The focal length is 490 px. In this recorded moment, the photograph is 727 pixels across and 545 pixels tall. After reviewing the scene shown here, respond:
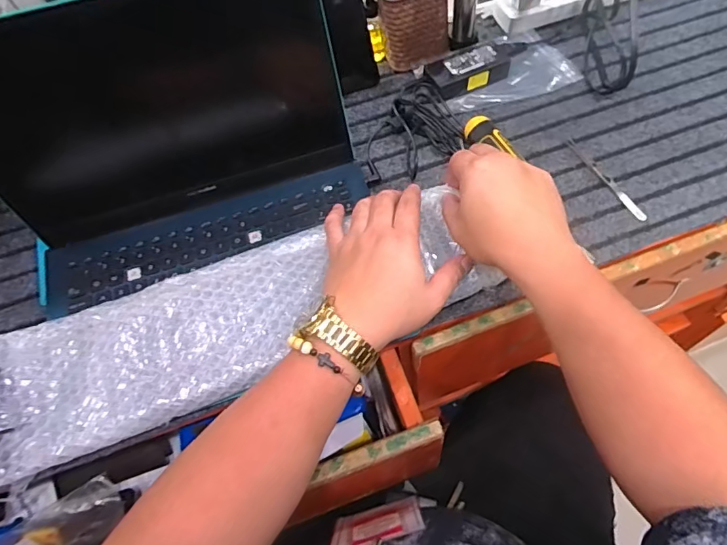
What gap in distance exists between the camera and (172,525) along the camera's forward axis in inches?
14.06

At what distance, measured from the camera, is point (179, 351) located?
0.47 metres

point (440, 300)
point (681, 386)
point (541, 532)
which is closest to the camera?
point (681, 386)

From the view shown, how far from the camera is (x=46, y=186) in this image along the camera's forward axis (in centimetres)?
62.6

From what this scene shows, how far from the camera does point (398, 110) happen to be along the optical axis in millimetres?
609

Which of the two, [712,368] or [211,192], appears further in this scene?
[712,368]

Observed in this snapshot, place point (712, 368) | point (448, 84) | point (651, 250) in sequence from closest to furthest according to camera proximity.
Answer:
point (651, 250) < point (448, 84) < point (712, 368)

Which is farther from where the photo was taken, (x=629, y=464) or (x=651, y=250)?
(x=651, y=250)

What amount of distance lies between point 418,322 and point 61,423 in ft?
1.09

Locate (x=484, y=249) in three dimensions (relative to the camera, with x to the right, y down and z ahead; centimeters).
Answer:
(10.3, -2.0, 40.6)

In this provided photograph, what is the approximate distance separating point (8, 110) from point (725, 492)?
702 millimetres

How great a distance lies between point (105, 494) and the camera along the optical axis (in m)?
0.60

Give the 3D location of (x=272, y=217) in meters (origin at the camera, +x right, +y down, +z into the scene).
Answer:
(-0.103, -0.063, 0.562)

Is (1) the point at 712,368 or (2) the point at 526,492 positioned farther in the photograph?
(1) the point at 712,368

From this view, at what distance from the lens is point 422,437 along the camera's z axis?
44.8 cm

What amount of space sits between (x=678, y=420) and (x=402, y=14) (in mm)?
538

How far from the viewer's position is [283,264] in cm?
48.9

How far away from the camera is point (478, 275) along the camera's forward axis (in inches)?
18.59

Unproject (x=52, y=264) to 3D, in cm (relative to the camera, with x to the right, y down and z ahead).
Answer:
(-35.5, -0.9, 58.2)

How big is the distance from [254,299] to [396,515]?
272 millimetres

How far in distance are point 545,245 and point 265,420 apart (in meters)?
0.26

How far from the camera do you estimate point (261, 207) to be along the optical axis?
0.57 metres

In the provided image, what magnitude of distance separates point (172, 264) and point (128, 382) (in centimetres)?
13.9
